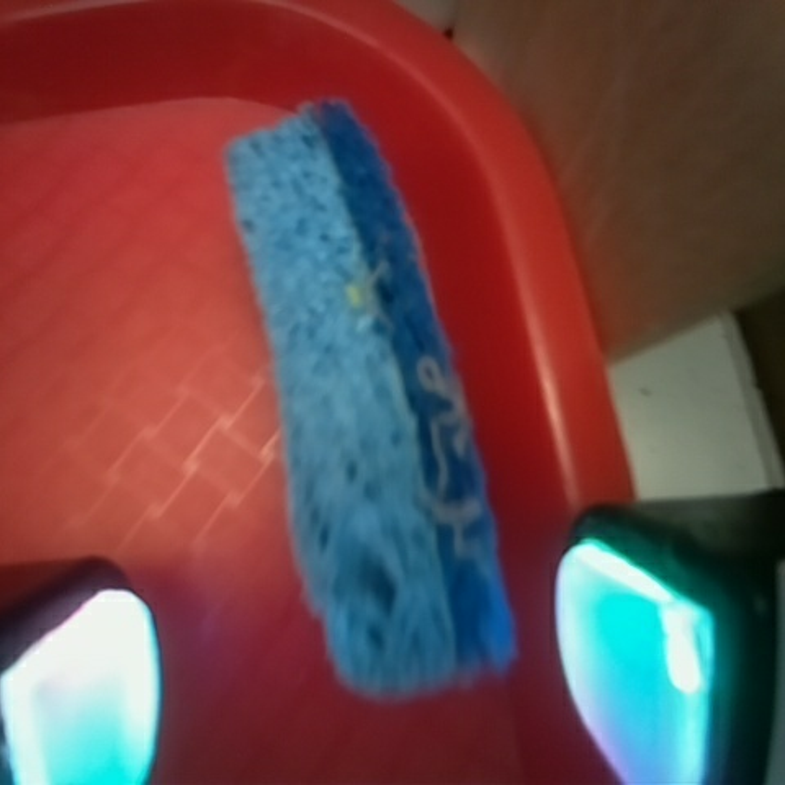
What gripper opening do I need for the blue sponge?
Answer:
about 1.9 centimetres
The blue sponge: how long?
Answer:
about 6.7 centimetres
